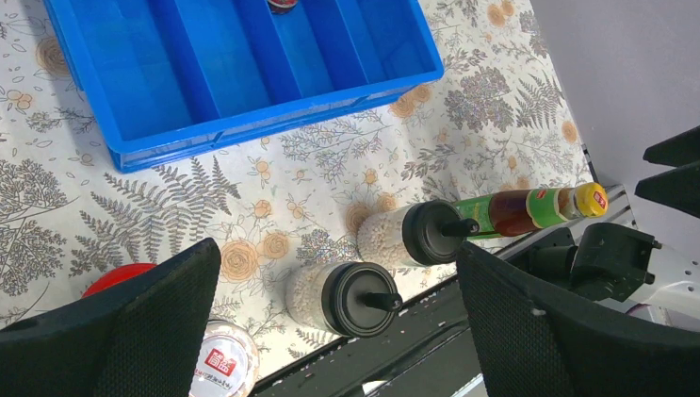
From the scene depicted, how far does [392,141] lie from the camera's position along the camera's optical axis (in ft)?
1.678

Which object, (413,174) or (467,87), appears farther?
(467,87)

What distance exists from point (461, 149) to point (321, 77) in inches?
8.90

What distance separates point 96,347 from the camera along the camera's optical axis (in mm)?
74

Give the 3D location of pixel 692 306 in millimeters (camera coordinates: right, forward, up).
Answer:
(375, 443, -117)

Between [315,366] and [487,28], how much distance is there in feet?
1.851

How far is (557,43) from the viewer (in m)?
0.744

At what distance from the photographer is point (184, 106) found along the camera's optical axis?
15.26 inches

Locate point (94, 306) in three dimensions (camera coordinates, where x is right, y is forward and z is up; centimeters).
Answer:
(-5.3, 8.4, -2.3)

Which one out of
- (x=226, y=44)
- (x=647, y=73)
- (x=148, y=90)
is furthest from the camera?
(x=647, y=73)

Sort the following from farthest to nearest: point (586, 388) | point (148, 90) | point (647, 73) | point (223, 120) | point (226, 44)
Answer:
1. point (647, 73)
2. point (226, 44)
3. point (148, 90)
4. point (223, 120)
5. point (586, 388)

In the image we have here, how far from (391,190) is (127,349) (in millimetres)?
428

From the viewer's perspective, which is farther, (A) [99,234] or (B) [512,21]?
(B) [512,21]

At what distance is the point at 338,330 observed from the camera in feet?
1.080

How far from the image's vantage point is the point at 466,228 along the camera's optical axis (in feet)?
1.176

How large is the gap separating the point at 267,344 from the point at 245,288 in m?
0.059

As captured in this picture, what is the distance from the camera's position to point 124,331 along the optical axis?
83 millimetres

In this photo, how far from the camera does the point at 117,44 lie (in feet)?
1.205

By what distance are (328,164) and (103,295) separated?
375 mm

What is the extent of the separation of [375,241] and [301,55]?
22.8cm

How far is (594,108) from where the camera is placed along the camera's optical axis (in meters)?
0.753

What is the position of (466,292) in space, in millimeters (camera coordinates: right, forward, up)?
(39, 137, -32)

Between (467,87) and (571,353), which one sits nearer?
(571,353)
